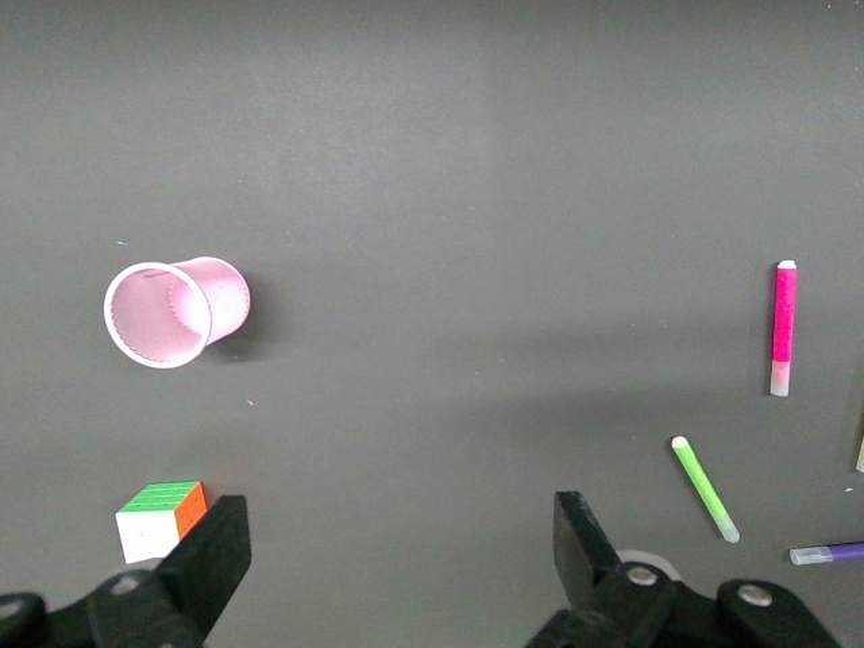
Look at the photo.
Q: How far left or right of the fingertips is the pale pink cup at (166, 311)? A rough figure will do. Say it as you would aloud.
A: Left: twenty-five centimetres.
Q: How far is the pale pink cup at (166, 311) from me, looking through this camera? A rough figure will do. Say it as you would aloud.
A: Fifty centimetres.
